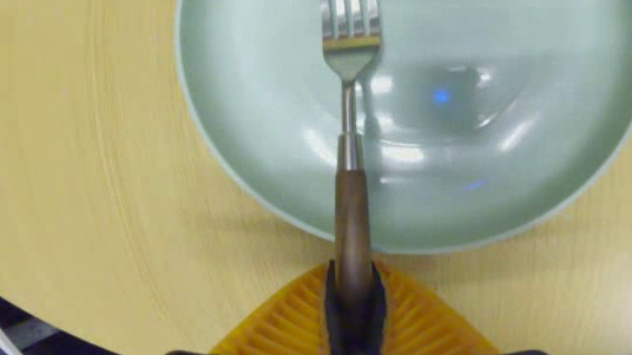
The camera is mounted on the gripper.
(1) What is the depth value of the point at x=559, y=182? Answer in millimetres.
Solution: 135 millimetres
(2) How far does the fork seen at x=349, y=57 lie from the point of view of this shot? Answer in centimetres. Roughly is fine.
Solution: 14 centimetres
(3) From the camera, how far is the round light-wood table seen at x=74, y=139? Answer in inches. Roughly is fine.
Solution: 8 inches
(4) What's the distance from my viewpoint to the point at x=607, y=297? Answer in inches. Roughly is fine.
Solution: 6 inches
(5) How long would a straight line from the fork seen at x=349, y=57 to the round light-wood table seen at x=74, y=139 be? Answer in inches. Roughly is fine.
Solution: 7 inches
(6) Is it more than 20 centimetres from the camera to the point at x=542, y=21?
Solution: no
